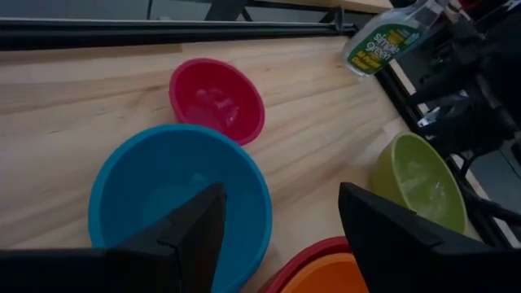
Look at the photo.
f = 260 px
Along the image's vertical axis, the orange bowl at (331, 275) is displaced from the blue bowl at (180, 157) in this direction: down.
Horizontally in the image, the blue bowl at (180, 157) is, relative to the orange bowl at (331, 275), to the left.
